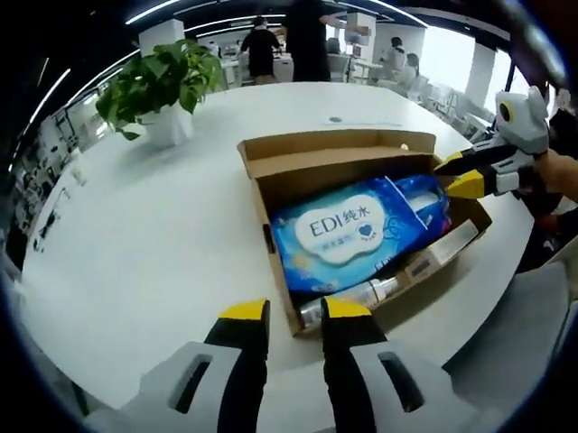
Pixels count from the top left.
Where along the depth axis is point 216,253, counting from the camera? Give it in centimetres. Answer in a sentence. I'd estimate 23.5 cm.
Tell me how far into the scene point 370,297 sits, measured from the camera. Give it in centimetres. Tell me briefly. Approximately 17.2 cm.
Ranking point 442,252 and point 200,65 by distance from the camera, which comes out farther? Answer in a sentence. Point 200,65 is more distant.
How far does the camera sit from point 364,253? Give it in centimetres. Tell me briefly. Somewhere near 19.7 cm.
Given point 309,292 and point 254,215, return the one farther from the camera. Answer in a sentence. Point 254,215 sits farther back.
